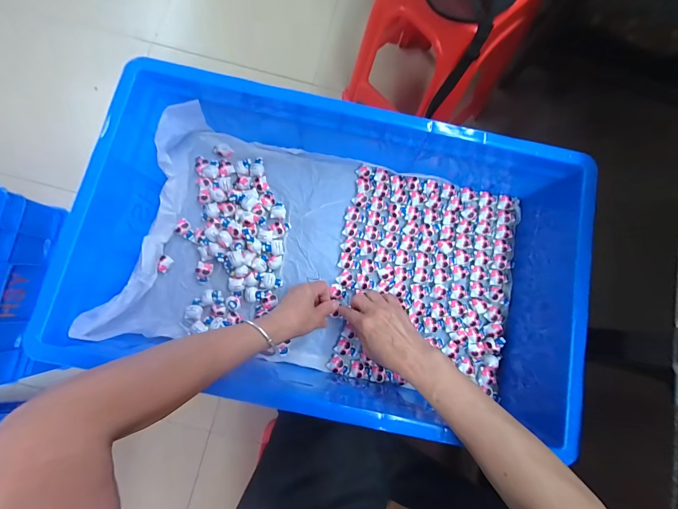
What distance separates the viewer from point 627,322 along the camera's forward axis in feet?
2.282

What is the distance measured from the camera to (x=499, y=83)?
115.6 centimetres

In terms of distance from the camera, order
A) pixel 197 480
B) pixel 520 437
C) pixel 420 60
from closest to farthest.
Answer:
pixel 520 437
pixel 197 480
pixel 420 60

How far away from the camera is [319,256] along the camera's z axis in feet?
1.682

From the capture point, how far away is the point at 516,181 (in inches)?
20.61

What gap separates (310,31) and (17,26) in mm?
1396

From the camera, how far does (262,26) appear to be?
1267mm

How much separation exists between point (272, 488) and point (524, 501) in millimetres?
315

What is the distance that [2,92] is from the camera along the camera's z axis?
1.488 m

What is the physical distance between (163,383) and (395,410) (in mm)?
318

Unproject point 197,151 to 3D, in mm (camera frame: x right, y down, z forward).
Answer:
(-245, -179, 519)

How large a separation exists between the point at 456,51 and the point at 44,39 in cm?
198.2

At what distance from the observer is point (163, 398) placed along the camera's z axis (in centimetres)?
26.7

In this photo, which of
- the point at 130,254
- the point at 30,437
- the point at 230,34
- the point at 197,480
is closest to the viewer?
the point at 30,437

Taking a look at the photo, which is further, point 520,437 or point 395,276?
point 395,276

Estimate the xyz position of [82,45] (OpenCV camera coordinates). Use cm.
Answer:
(-132.5, -108.0, 154.2)

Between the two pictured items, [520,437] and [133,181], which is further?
[133,181]

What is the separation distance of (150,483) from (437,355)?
976mm

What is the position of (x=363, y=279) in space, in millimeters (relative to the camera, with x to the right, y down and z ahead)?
(41, 41, 492)

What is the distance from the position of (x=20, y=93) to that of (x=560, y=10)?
7.764 ft

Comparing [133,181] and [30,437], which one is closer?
[30,437]

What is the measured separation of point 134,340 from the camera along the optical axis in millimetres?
431

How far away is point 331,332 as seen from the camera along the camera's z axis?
19.36 inches
